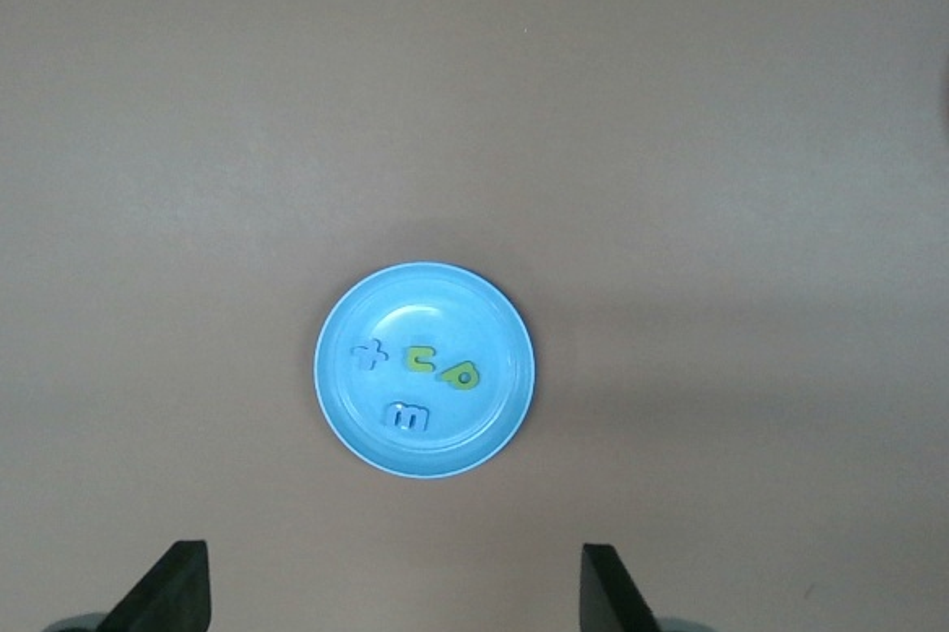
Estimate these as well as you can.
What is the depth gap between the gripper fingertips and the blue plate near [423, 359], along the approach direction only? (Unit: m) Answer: 0.428 m
